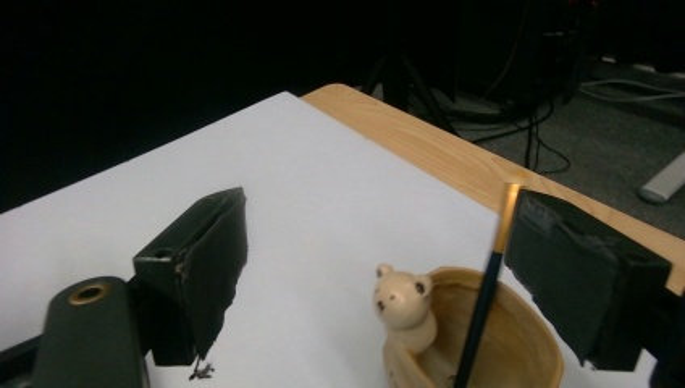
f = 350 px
Q: Say whether the pencil at <488, 274> is located less than 80 mm from the camera that shot this.
A: No.
Q: Looking at this photo, what's the depth of the cup at <517, 340> in mm?
A: 186 mm.
Q: Where along the depth axis is pixel <184, 348>, counting from the camera in mm?
A: 65 mm.
Q: Now determine: pixel <167, 134> or pixel <369, 367>, which is farther from the camera?
A: Pixel <167, 134>.
Q: Give me the range from the camera to pixel <113, 210>. Measure in mm.
A: 391 mm.
